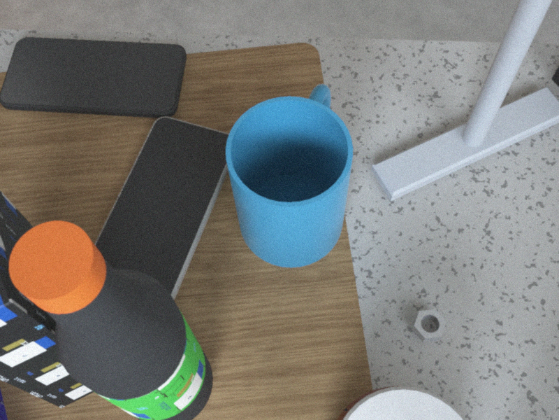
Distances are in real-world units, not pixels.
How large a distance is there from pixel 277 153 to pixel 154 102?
124mm

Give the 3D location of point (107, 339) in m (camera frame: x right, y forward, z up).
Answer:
(-0.073, 0.276, -0.055)

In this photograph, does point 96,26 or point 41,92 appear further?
point 96,26

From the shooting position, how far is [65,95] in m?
0.53

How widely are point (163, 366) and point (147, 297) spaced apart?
0.04 meters

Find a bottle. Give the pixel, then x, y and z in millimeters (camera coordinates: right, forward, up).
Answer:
[112, 325], at (-69, 270, -48)

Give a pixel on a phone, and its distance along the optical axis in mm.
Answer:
(94, 77), 541 mm

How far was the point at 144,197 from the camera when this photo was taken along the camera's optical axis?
49.2 cm

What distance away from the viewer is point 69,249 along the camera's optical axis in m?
0.23

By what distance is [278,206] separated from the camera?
0.38 meters

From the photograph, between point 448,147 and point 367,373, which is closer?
point 367,373

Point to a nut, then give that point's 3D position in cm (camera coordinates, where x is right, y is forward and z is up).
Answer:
[435, 319], at (10.7, 44.8, -7.5)

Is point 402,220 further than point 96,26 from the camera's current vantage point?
No

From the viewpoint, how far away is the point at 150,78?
1.768ft

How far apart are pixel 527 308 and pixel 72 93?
1.273 feet

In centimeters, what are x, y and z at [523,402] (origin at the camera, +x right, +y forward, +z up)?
(16.0, 42.9, -12.7)

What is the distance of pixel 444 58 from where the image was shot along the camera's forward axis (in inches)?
21.65

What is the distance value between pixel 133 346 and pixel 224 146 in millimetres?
248

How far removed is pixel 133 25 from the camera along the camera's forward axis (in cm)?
142.4

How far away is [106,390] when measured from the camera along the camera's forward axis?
303 millimetres
